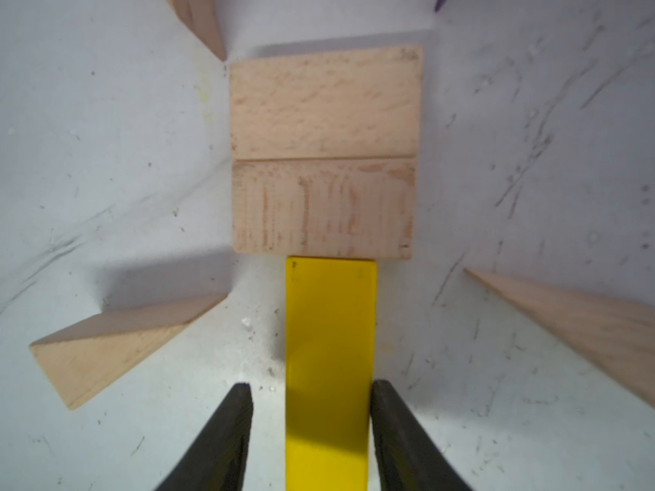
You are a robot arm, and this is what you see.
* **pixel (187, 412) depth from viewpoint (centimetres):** 12
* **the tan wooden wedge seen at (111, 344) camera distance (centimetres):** 9
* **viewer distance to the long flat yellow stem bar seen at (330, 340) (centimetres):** 9
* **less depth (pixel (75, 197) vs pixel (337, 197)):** pixel (337, 197)
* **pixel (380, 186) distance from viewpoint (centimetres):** 9
